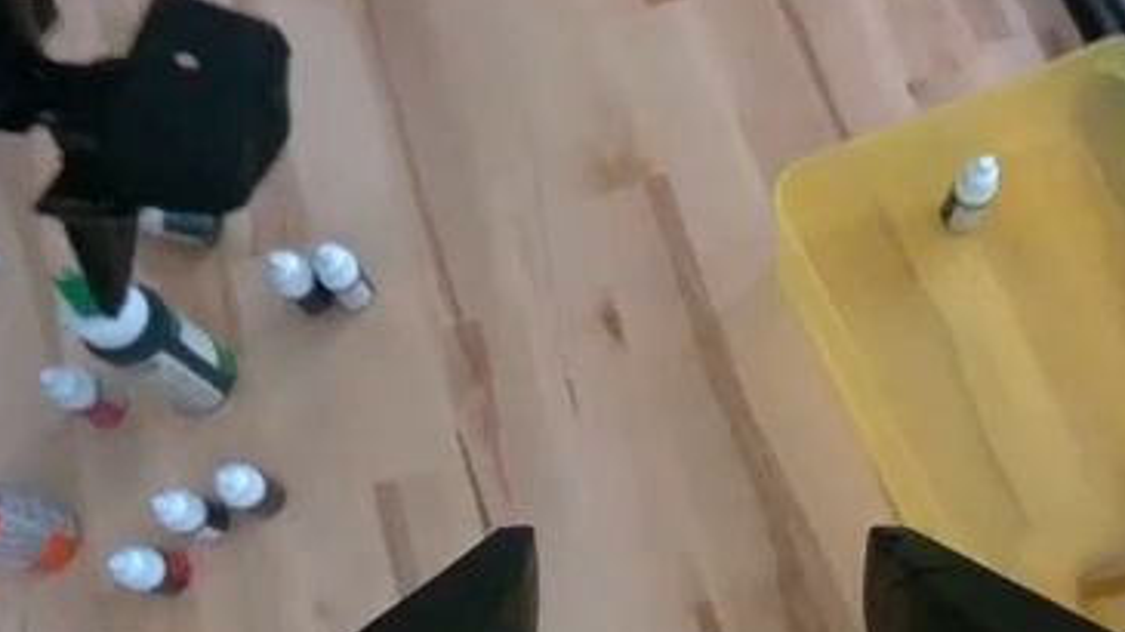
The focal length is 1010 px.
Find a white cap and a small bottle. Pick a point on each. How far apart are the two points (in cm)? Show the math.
White cap: at (134, 565), depth: about 41.1 cm
Small bottle: at (81, 389), depth: about 44.3 cm
Offset in the image plane: about 8.3 cm
Depth offset = 44.3 - 41.1 = 3.2 cm
Distance = sqrt(offset in the image plane^2 + depth offset^2) = sqrt(8.3^2 + 3.2^2) = 8.9 cm
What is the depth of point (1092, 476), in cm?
45.0
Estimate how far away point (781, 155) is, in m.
0.502
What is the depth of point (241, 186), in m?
0.288
